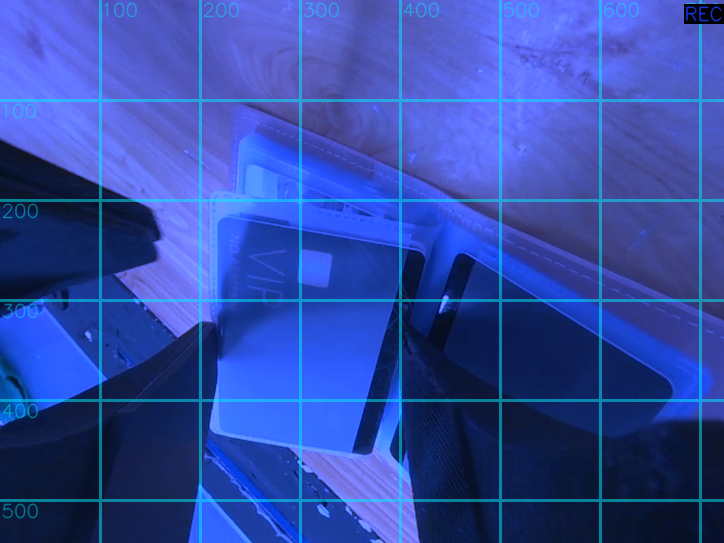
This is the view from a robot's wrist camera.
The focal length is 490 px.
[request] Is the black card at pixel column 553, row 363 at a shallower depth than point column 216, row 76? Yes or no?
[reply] yes
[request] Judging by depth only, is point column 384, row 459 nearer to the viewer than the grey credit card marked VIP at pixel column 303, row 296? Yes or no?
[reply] no
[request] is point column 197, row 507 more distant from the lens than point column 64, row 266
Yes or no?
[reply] yes
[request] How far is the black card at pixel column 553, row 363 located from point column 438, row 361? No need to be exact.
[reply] roughly 32 mm
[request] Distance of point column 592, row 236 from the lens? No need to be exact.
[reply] About 114 mm from the camera.
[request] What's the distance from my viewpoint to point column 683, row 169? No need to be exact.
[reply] That's 98 mm.
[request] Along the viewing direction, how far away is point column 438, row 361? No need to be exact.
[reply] 111 mm or so.
